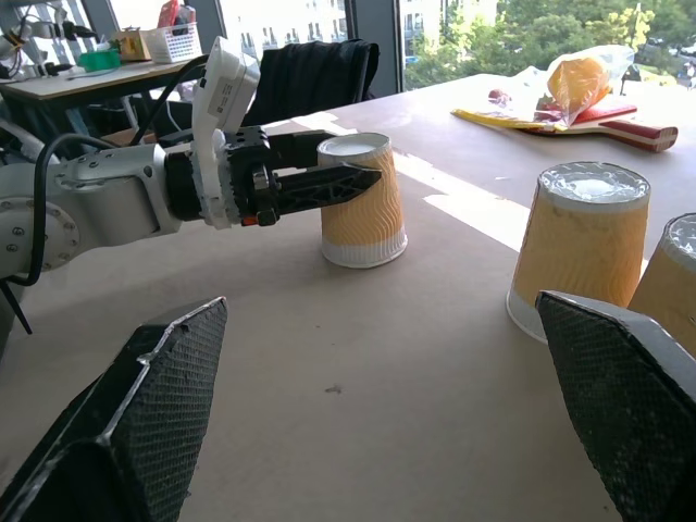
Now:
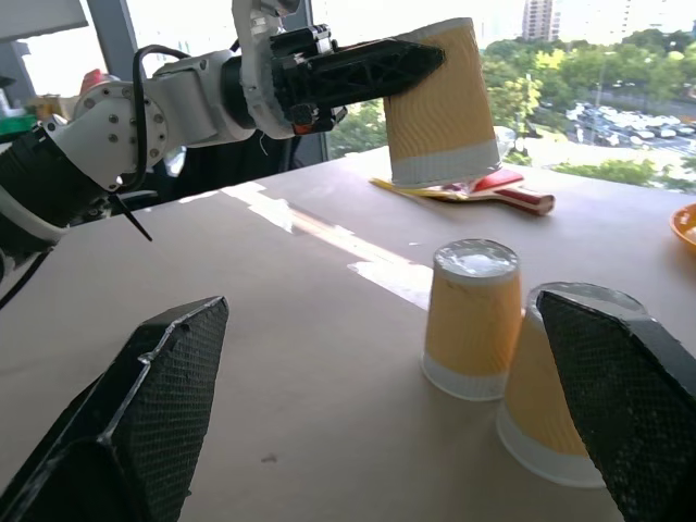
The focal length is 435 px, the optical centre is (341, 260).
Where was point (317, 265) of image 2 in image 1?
hidden
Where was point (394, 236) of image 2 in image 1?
[478, 169]
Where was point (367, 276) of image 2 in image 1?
[445, 210]
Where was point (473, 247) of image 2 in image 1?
[587, 171]
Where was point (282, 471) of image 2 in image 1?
[344, 405]
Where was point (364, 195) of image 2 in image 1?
[445, 126]
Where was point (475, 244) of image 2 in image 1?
[590, 167]
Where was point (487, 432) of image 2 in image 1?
hidden
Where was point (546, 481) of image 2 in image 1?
hidden
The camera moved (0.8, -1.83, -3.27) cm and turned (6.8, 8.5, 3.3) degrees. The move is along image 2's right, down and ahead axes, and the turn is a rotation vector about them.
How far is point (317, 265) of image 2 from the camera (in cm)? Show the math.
In image 1: hidden, so can't triangulate
Estimated depth: about 45.8 cm
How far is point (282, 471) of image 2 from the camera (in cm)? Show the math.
In image 1: (344, 405)
Lens distortion: small
With the camera's turn undone = (344, 405) rotated by (-6.8, -8.5, -3.3) degrees = (288, 468)
Shift in x = 288 - 282 = 6 px, too small to triangulate
Estimated depth: about 24.5 cm
